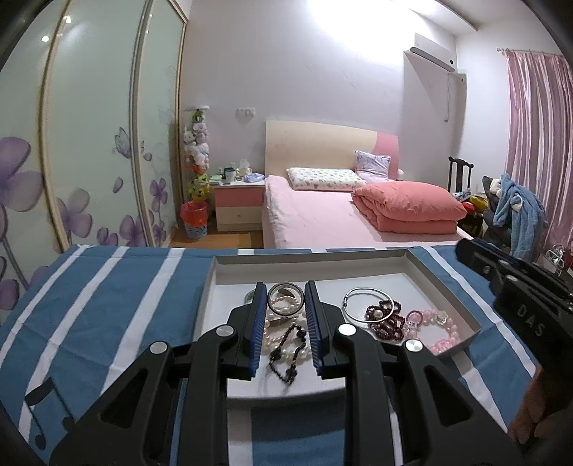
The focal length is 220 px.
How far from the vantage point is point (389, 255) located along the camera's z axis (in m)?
0.347

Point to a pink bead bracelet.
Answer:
[439,328]

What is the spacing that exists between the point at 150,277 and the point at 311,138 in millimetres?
2034

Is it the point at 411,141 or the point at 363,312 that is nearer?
the point at 363,312

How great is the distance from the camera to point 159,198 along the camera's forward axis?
1570 millimetres

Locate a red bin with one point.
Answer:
(194, 219)

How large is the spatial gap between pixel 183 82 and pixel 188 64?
213 millimetres

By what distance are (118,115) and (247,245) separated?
1405 mm

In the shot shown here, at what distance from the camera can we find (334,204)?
1550 millimetres

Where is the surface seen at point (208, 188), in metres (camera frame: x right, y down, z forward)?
(-0.713, -0.406, 1.930)

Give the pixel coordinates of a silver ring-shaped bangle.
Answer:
(277, 289)

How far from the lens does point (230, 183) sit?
1873 millimetres

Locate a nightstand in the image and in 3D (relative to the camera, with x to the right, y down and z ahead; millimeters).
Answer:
[239,204], at (-411, -247, 1923)

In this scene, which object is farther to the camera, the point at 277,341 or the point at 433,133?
the point at 433,133

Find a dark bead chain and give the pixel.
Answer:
(292, 353)

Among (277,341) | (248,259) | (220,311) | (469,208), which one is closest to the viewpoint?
(277,341)

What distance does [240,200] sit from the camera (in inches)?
75.02

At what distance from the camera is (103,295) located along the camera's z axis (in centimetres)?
23.8

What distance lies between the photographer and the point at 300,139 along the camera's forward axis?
6.584 ft

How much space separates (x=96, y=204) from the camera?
0.804 metres

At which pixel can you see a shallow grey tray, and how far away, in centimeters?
(434,289), 27.3 centimeters

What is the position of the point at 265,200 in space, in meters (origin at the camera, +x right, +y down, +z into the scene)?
(-0.161, -0.259, 1.767)

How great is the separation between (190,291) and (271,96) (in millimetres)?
2099
